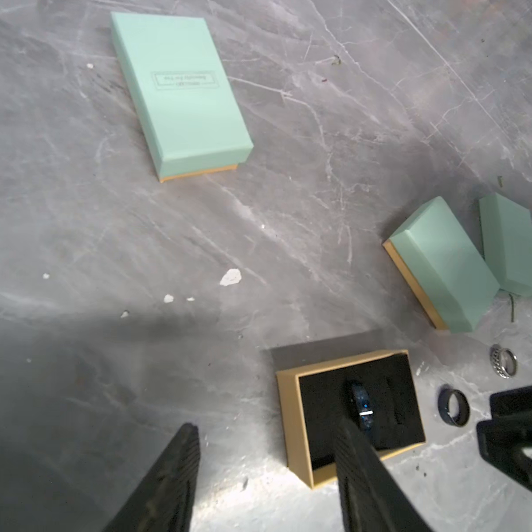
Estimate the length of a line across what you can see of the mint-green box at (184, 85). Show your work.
True span: about 5.2 cm
Edge pixels: (134, 103), (225, 72)
Span in the image = sqrt((225 - 134)^2 + (103 - 72)^2) = 96 px
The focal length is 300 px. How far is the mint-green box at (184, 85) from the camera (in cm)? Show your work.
Depth = focal length * true span / span in the image = 300 * 5.2 / 96 = 16.2 cm
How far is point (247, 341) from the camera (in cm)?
16.6
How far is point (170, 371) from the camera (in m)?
0.15
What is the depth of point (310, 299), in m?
0.19
